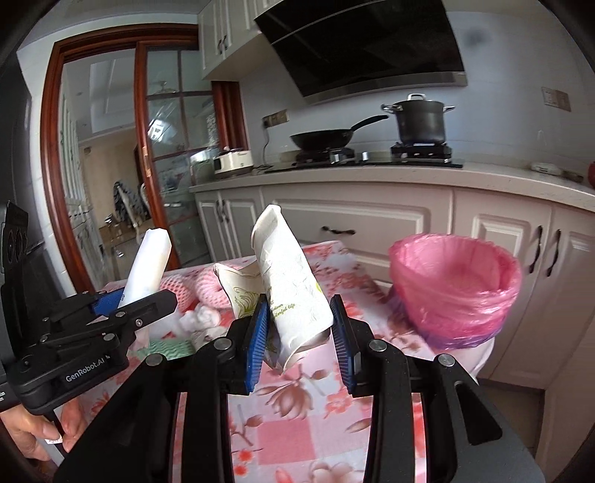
(1) Range to the pink bag @ (454, 290)?
1. 141 millimetres
2. 241 millimetres
Solution: 2
(2) Say how far the black pan @ (324, 139) is from the small rice cooker @ (232, 162).
1. 791 millimetres
2. 1394 millimetres
3. 449 millimetres
Solution: 1
(3) whether the green-and-white scrap @ (167, 347) is farther from the viewer than the lidded dark pot @ (420, 121)
1. Yes
2. No
Solution: 2
(4) Does the crumpled white paper cup @ (290, 290) lie beyond 300 millimetres of the camera?
1. Yes
2. No
Solution: 2
(5) Estimate the distance that separates the pink bag @ (454, 290) and the lidded dark pot @ (420, 121).
1. 354 millimetres
2. 104 millimetres
3. 652 millimetres
4. 192 millimetres
Solution: 3
(6) Does the floral pink tablecloth @ (309, 424) lie farther from the camera than point (464, 242)?
1. Yes
2. No
Solution: 2
(7) which one is more distant point (278, 194) or the white cabinet counter @ (372, 175)
1. the white cabinet counter @ (372, 175)
2. point (278, 194)
Solution: 2
(8) How far back from the lens is the black pan @ (324, 139)?
1. 432 millimetres
2. 627 millimetres
3. 910 millimetres
Solution: 3
